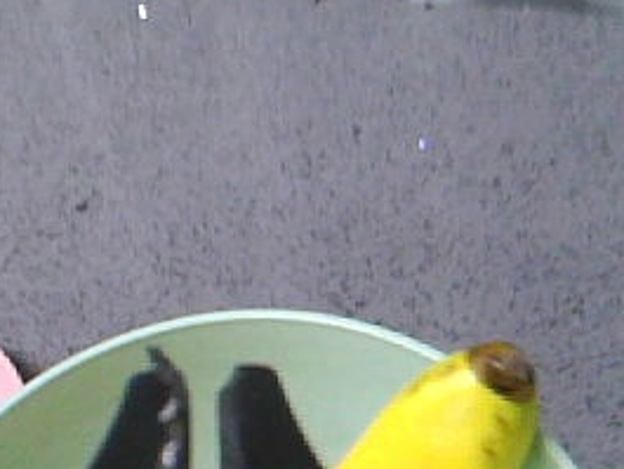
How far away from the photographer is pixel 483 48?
596 mm

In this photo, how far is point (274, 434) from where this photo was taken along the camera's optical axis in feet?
0.322

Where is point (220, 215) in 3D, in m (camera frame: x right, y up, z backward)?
(-0.042, 0.009, -0.531)

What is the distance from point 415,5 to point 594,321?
237mm

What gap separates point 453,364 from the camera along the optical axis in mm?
304

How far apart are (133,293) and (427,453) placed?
226mm

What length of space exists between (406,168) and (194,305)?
0.120 m

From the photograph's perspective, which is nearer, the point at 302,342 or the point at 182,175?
the point at 302,342

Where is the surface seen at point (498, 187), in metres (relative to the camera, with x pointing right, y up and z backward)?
(0.081, 0.021, -0.521)

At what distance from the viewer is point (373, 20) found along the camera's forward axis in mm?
626

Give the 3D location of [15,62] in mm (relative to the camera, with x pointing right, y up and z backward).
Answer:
(-171, 99, -647)

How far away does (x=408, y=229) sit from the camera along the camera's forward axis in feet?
1.673

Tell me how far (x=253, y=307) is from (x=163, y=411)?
1.271ft

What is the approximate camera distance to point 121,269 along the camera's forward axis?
0.514m

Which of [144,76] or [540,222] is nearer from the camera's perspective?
[540,222]

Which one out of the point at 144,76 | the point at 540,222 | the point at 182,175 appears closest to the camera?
the point at 540,222

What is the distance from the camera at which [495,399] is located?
0.301 metres

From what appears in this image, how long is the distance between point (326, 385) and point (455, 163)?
0.210m

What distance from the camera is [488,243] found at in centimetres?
49.7

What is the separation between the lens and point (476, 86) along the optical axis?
0.575 meters

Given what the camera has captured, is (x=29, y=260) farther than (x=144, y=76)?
No

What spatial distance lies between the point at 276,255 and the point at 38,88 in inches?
7.87

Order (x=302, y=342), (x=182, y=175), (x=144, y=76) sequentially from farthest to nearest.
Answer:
(x=144, y=76) → (x=182, y=175) → (x=302, y=342)
